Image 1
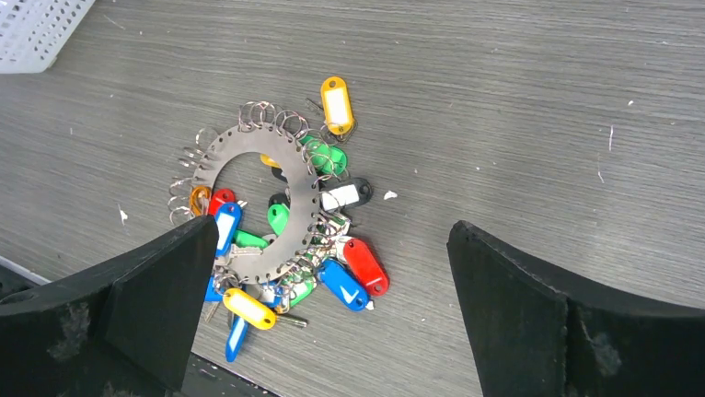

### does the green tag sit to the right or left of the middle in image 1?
Left.

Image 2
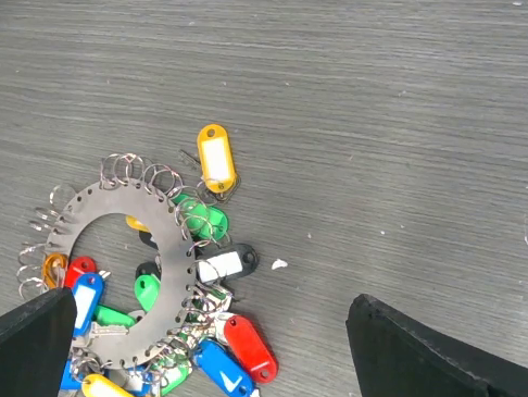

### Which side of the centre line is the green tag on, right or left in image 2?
Left.

